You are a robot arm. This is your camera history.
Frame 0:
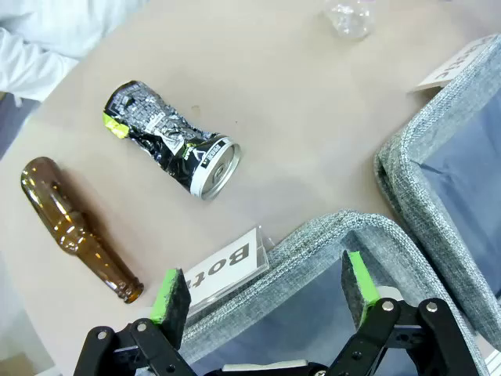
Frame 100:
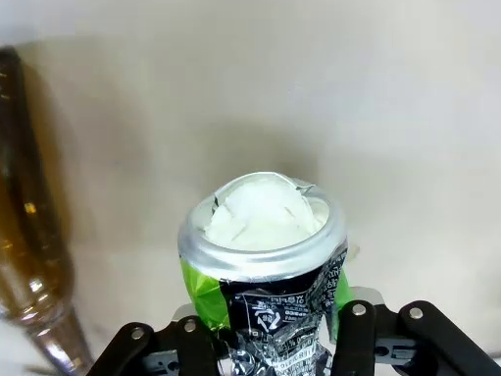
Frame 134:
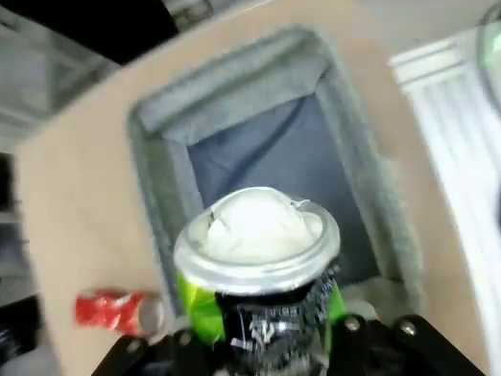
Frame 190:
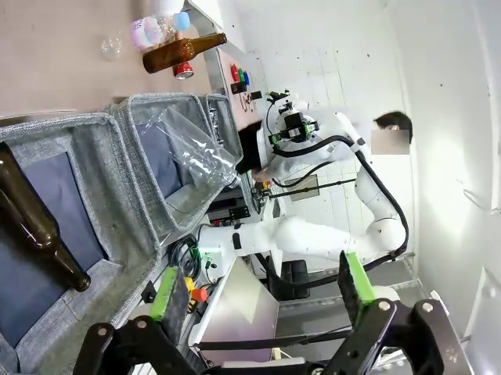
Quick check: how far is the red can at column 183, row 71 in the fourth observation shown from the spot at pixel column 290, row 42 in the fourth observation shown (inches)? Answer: About 110.1 inches.
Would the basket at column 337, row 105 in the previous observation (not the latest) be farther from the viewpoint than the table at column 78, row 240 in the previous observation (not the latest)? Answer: No.
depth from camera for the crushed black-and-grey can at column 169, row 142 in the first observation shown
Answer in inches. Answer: About 8.6 inches.
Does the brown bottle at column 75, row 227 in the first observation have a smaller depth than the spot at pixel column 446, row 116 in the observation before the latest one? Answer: Yes.
